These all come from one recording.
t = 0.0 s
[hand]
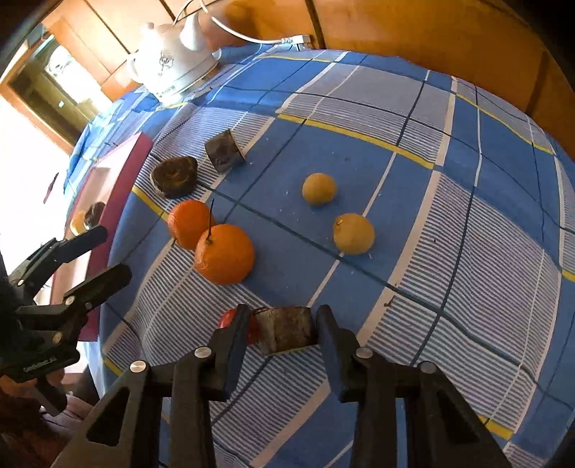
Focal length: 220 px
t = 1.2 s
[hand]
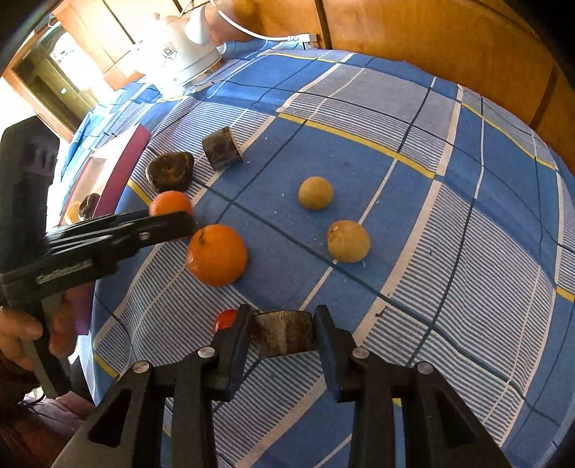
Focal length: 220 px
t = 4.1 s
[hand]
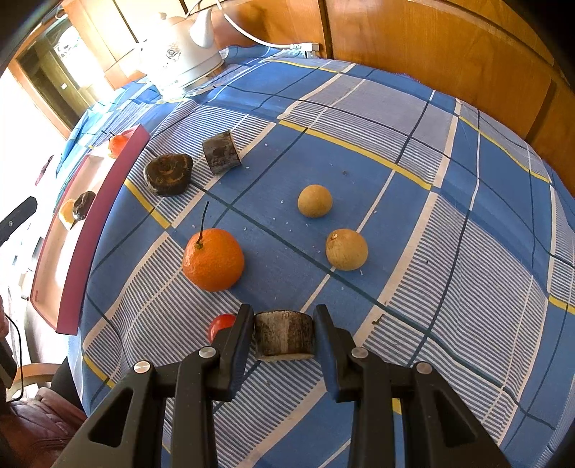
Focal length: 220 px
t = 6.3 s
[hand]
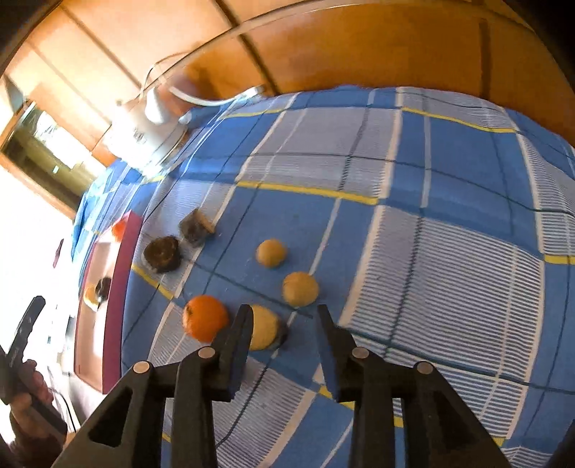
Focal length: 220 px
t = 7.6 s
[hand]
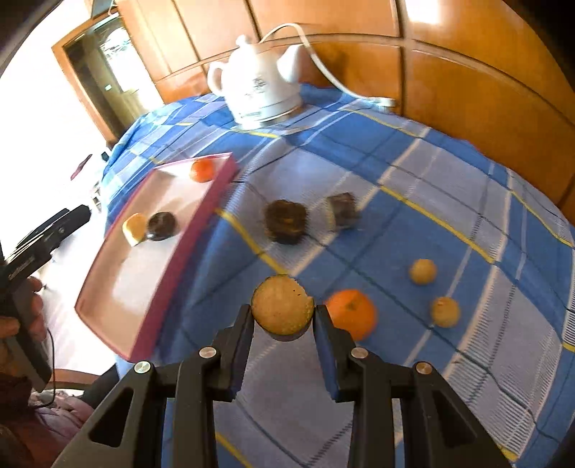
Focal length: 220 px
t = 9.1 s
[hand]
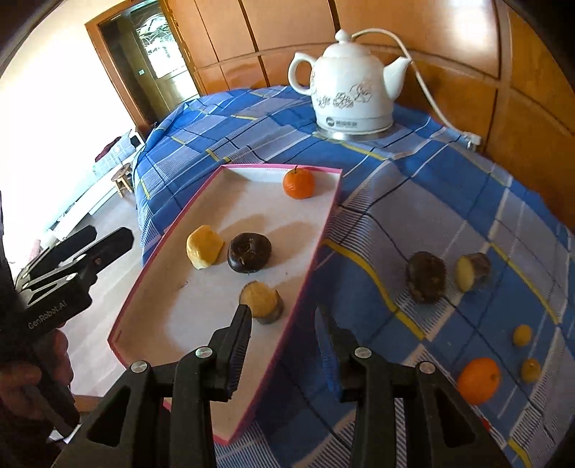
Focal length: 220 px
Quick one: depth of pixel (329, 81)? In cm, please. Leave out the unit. 26.8
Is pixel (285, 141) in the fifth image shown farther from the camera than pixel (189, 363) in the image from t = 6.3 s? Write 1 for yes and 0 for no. 1
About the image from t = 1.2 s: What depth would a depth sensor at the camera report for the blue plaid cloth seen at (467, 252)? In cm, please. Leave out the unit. 11.9
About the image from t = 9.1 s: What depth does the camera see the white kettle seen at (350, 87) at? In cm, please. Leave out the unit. 25.8
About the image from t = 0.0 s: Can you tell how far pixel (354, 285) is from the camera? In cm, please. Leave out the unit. 13.7
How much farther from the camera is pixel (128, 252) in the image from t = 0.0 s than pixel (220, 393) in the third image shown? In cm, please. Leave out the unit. 12.6
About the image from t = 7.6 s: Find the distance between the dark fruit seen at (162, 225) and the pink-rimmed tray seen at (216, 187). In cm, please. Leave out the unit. 8.7
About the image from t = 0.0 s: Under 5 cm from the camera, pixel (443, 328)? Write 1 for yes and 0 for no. 0
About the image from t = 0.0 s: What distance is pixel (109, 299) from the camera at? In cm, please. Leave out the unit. 16.9
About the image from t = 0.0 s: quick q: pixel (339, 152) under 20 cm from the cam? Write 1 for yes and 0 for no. 1
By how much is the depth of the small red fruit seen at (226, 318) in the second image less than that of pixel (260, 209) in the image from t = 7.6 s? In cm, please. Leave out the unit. 12.5
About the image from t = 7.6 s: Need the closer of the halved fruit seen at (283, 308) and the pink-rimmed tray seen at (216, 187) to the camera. halved fruit
